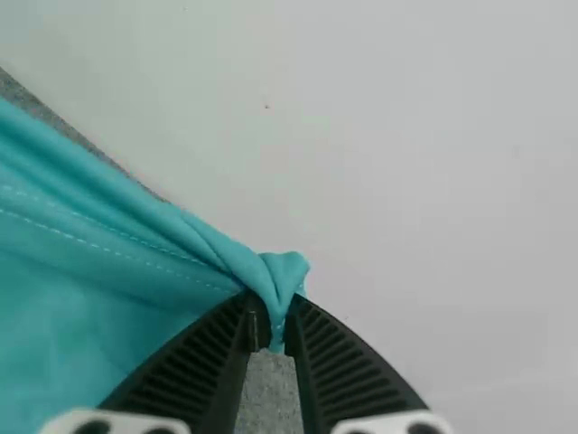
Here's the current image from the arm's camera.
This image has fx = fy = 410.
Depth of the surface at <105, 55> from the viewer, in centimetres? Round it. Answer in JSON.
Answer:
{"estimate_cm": 30}
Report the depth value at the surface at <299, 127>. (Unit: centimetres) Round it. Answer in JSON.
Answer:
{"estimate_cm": 29}
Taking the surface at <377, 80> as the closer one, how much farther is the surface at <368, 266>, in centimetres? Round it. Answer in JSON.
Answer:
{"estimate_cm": 7}
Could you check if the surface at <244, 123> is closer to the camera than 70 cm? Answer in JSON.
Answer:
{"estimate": true}
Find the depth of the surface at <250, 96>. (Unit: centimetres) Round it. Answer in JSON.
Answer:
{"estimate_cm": 29}
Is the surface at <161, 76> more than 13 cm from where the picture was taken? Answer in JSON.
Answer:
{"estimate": true}
